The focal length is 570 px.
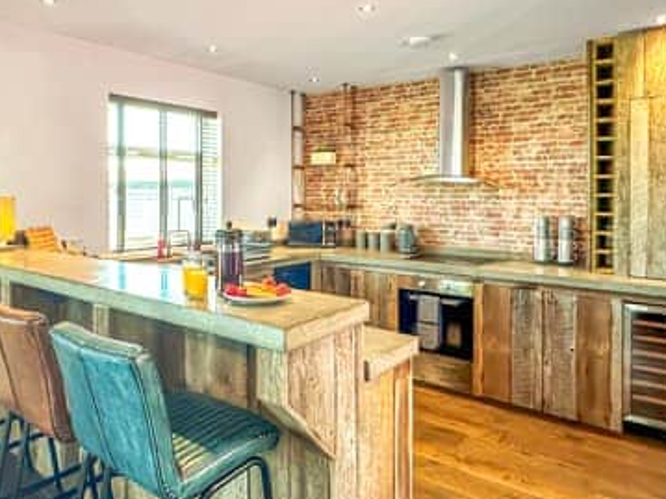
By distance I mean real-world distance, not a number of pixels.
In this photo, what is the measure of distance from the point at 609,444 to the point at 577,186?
200 centimetres

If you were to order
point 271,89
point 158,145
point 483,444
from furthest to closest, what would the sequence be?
point 271,89, point 158,145, point 483,444

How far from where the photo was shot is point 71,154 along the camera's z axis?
12.5 ft

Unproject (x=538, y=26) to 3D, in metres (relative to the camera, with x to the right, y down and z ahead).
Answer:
(1.28, -1.39, 3.84)

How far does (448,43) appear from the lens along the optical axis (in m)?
4.20

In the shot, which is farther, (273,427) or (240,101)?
(240,101)

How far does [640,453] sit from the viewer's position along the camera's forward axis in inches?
138

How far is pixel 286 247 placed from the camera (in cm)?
551

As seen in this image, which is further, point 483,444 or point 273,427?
point 483,444

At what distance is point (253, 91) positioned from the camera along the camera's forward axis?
17.9ft

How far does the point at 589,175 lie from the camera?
14.0 feet

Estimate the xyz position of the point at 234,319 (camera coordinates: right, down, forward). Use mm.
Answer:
(-264, 189, 1500)

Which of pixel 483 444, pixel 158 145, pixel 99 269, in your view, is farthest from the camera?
pixel 158 145

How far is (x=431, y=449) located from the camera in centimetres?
344

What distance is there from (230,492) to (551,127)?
396cm

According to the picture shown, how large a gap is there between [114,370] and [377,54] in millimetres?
3728

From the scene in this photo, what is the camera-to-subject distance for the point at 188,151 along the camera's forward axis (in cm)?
484

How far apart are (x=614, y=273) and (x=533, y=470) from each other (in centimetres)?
156

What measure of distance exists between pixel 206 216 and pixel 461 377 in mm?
2535

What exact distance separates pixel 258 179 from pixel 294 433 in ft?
13.4

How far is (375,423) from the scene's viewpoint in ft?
6.28

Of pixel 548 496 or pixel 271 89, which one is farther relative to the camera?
pixel 271 89

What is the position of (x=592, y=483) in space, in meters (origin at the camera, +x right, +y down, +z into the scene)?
(1.37, 1.25, 3.08)
